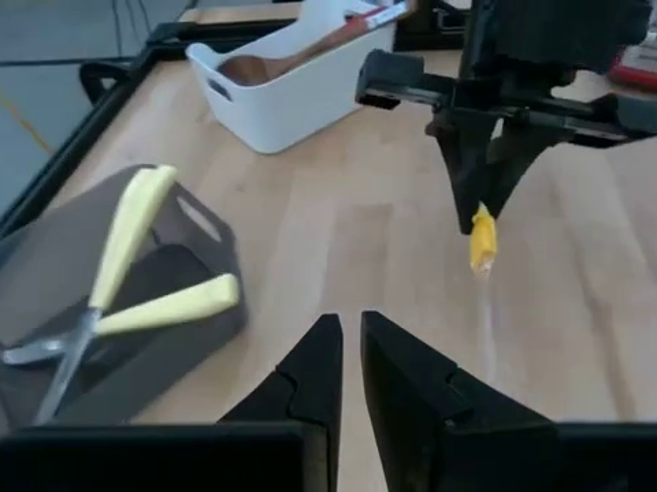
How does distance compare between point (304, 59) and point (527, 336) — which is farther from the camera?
point (304, 59)

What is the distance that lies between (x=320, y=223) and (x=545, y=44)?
21.4 cm

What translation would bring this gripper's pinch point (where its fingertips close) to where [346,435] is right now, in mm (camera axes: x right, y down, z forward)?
(7, 95, 159)

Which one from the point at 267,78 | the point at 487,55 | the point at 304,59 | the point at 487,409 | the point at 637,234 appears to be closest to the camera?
the point at 487,409

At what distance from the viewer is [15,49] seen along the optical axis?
2.902 m

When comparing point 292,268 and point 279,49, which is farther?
point 279,49

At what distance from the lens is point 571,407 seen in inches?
10.60

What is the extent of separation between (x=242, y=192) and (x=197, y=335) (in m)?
0.179

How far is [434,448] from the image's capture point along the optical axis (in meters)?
0.061

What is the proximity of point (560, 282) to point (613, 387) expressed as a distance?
0.080 m

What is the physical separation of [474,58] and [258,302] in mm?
223

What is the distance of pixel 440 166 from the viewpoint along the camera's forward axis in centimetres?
42.5

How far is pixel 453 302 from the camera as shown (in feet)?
1.067

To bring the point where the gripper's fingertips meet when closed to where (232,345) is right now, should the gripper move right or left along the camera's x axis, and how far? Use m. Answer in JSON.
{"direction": "left", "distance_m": 0.074}

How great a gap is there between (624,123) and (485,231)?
0.101 metres

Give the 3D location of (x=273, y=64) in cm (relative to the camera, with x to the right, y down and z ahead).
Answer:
(-6.3, -20.2, 49.2)

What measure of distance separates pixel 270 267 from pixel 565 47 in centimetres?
24.3

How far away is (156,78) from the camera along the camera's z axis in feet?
1.952

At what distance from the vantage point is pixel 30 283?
1.041 feet

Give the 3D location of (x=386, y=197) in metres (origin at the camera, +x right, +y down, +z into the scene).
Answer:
(0.051, -0.044, 0.403)

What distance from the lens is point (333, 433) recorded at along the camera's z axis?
64 millimetres

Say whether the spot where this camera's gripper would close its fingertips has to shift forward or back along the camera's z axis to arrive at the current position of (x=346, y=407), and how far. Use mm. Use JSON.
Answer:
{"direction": "forward", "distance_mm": 170}

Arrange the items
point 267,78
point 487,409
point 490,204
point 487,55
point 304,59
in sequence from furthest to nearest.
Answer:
point 267,78 → point 304,59 → point 490,204 → point 487,55 → point 487,409

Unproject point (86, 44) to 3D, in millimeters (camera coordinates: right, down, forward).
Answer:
(-1607, -1342, 2845)

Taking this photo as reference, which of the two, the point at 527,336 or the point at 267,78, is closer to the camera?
the point at 527,336

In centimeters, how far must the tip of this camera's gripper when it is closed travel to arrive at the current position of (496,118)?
20.7

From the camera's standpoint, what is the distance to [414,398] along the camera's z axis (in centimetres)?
6.7
